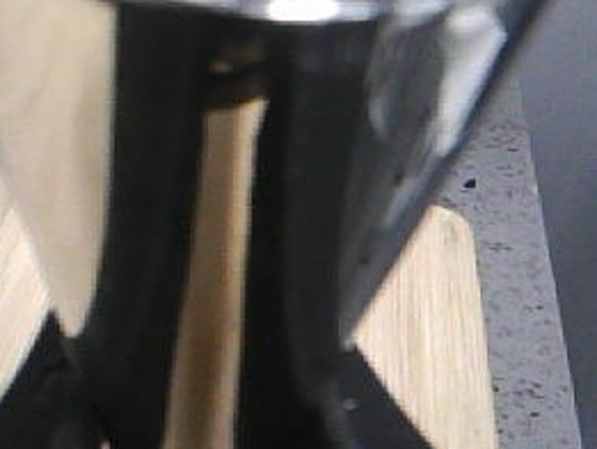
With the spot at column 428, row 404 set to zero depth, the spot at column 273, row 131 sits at -0.189 m.
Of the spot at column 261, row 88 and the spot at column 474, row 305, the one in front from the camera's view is the spot at column 261, row 88.
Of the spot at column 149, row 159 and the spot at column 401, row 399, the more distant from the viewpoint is the spot at column 401, row 399.
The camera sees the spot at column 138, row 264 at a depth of 0.075 m.
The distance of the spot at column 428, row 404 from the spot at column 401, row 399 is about 0.006 m.
